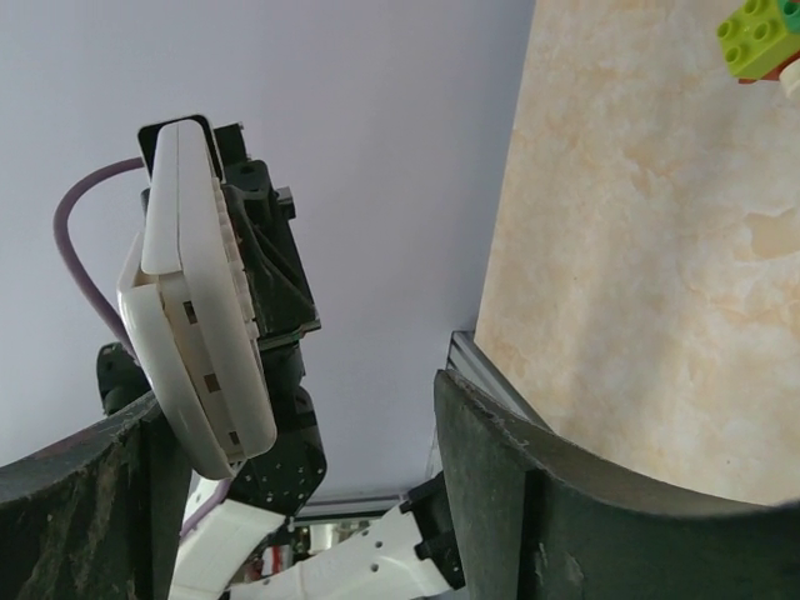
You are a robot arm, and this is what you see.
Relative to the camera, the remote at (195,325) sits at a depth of 9.8 cm.
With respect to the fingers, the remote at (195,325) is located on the left.
